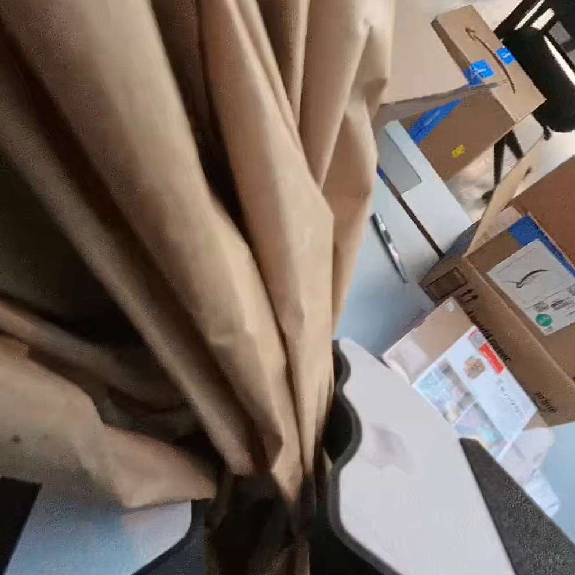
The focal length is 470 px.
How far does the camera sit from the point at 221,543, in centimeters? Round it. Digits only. 10
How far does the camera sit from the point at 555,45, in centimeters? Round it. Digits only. 248
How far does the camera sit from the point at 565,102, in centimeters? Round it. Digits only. 238
